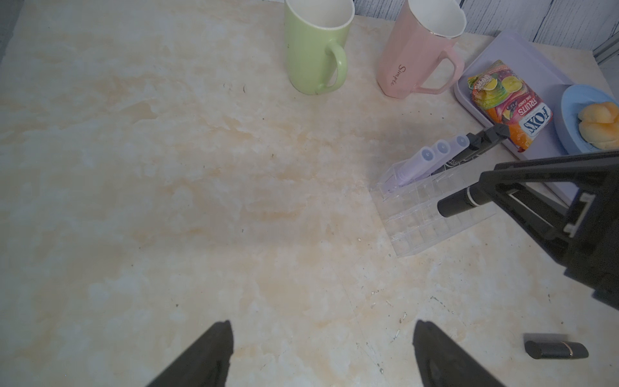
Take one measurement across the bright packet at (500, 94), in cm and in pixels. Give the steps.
True size ~ 13.3 cm
Opposite edges: (480, 73), (538, 133)
Size in the image = sqrt((538 - 480)**2 + (133 - 73)**2) = 83 px
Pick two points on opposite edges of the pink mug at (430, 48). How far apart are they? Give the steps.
True size ~ 9.1 cm
Opposite edges: (384, 47), (456, 50)
Size in the image = sqrt((456 - 384)**2 + (50 - 47)**2) = 72 px
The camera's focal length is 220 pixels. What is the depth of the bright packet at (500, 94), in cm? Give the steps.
Depth = focal length * true size / size in the image = 220 * 13.3 / 83 = 35.3 cm
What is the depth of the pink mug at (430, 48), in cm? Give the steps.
Depth = focal length * true size / size in the image = 220 * 9.1 / 72 = 27.8 cm
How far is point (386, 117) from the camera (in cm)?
34.7
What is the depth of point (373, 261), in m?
0.275
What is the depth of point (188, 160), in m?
0.266
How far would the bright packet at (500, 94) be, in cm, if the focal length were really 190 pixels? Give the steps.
Depth = focal length * true size / size in the image = 190 * 13.3 / 83 = 30.4 cm
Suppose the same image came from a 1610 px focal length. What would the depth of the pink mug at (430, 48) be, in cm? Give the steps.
Depth = focal length * true size / size in the image = 1610 * 9.1 / 72 = 203.5 cm
